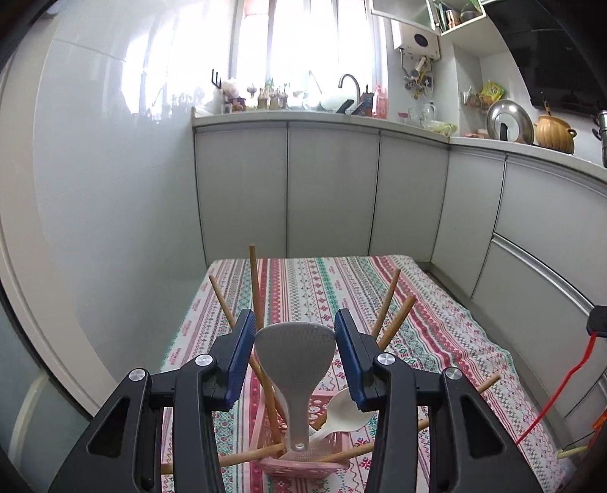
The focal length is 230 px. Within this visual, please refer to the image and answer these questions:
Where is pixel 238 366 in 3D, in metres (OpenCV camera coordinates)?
(-0.023, 0.043, 0.083)

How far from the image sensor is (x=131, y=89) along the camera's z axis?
1.175 feet

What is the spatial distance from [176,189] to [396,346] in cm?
82.7

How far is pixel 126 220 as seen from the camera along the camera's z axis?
0.458 metres

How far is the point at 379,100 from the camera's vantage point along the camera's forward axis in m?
1.299

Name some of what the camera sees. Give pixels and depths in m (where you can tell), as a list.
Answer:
- white plastic spoon [347,415]: 0.150 m
- grey plastic rice paddle [294,352]: 0.117 m
- pink slotted plastic basket [303,464]

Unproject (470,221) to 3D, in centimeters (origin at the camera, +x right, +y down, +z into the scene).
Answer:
(79.1, -15.8, 83.3)

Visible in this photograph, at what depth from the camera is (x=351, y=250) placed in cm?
112.4

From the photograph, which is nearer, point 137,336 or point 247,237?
point 137,336

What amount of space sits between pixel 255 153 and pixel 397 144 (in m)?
0.638

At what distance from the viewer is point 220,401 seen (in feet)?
0.209

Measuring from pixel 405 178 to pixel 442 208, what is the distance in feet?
0.953

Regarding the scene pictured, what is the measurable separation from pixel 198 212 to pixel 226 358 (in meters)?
1.032

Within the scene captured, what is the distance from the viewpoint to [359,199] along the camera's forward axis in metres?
1.014

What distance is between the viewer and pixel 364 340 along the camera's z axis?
0.091m

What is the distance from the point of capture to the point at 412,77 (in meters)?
1.133

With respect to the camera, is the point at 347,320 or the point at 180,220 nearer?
the point at 347,320

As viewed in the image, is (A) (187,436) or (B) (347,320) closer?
(A) (187,436)
